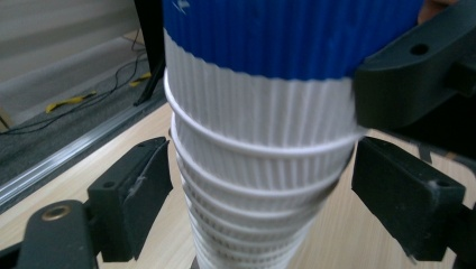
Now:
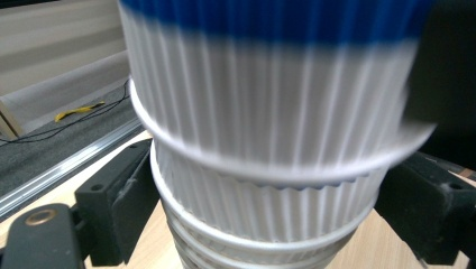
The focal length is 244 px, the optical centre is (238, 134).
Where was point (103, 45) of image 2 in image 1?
[93, 34]
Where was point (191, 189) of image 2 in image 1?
[212, 156]
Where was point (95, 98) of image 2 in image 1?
[87, 88]
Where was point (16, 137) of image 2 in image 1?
[6, 128]
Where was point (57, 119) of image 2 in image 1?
[48, 110]
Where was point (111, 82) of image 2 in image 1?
[102, 71]
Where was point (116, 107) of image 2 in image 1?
[108, 97]
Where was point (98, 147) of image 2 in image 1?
[91, 138]
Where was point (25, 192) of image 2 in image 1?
[20, 183]
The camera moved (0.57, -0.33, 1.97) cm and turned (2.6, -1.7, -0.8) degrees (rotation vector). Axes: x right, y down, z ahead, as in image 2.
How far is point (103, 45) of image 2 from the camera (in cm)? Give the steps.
In image 1: (93, 34)
Lens distortion: small
Without the rotation = (93, 34) rotated by (-2.6, 1.7, 0.8) degrees = (106, 46)
Disparity in x = 106 − 103 = 3 px, too small to triangulate
Depth by eye ≈ 155.8 cm
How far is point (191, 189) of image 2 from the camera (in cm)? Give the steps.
In image 1: (212, 156)
Lens distortion: small
Without the rotation = (212, 156) rotated by (-2.6, 1.7, 0.8) degrees = (219, 167)
Disparity in x = 219 − 191 = 28 px
Pixels from centre = 219 − 238 = -19 px
Depth = (focal length × move right − pixels from centre × move ahead) / disparity = (244 × 0.57 − (-19) × 1.97) / 28 = (139.08 − (-37.43)) / 28 = 176.51 / 28 = 6.3 cm
